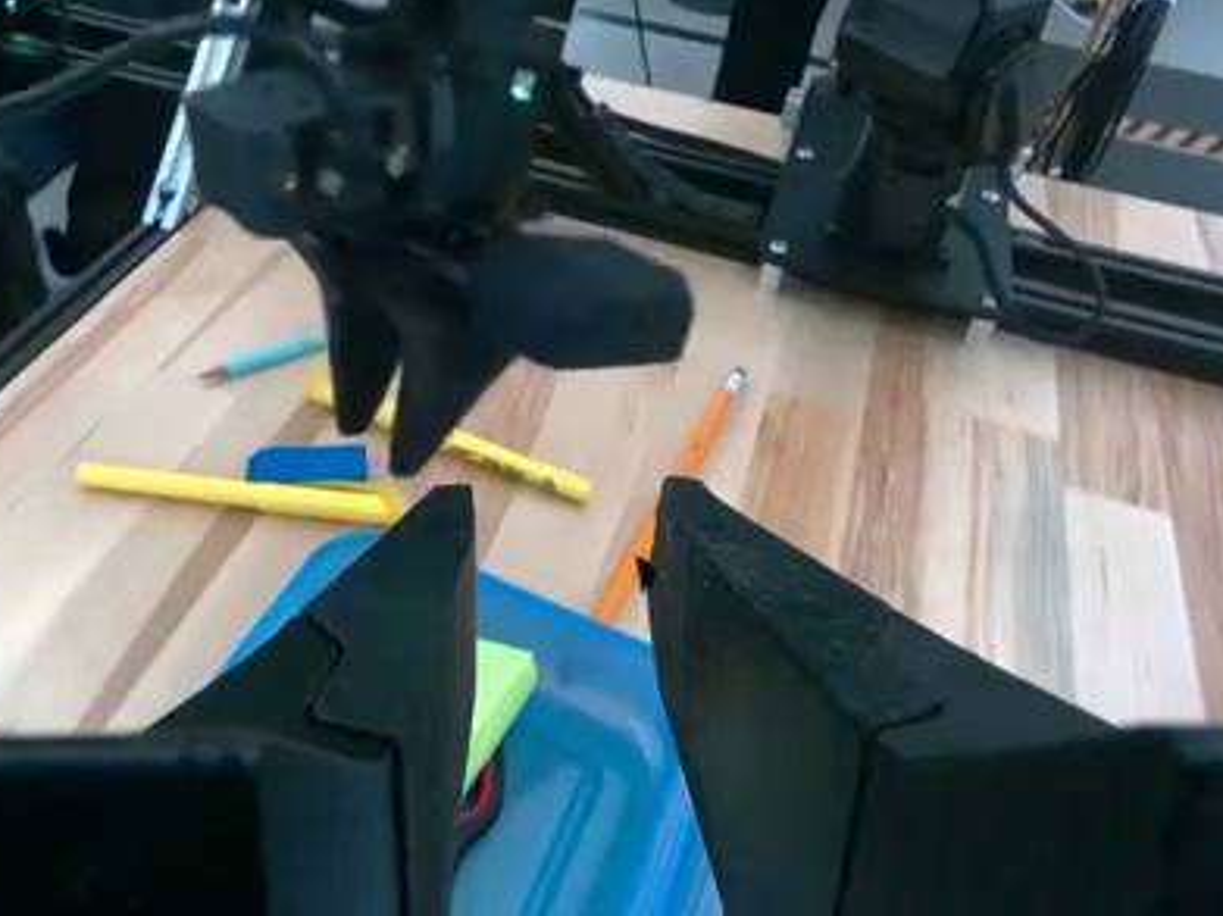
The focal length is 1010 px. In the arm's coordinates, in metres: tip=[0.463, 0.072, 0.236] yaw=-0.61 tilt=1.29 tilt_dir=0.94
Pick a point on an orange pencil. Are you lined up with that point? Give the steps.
Orange pencil: at (692, 442)
Where the gripper would land if lowered straight down: below the image
Error right in the image ≈ 0.109 m
Error up in the image ≈ 0.274 m
Image right, in the arm's axes = (cos(yaw), sin(yaw)) = (cos(-0.61), sin(-0.61)) = (0.820, -0.573)
Image up, in the arm's axes = (-sin(yaw), cos(yaw)) = (0.573, 0.820)
Move = error right × image right + error up × image up = 0.109 × (0.820, -0.573) + 0.274 × (0.573, 0.820) = (0.246, 0.162) m
Goal = tip + move = (0.463, 0.072) + (0.246, 0.162) = (0.709, 0.234) m
Distance to move = √(0.246² + 0.162²) = 0.295 m
Lined up (within 0.02 m)? 0.295 ≥ 0.02, so no
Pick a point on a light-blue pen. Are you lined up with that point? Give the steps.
Light-blue pen: at (261, 354)
Where the gripper would land if lowered straight down: below the image
Error right in the image ≈ -0.096 m
Error up in the image ≈ 0.315 m
Image right, in the arm's axes = (cos(yaw), sin(yaw)) = (cos(-0.61), sin(-0.61)) = (0.820, -0.573)
Image up, in the arm's axes = (-sin(yaw), cos(yaw)) = (0.573, 0.820)
Move = error right × image right + error up × image up = -0.096 × (0.820, -0.573) + 0.315 × (0.573, 0.820) = (0.102, 0.313) m
Goal = tip + move = (0.463, 0.072) + (0.102, 0.313) = (0.565, 0.385) m
Distance to move = √(0.102² + 0.313²) = 0.329 m
Lined up (within 0.02 m)? 0.329 ≥ 0.02, so no
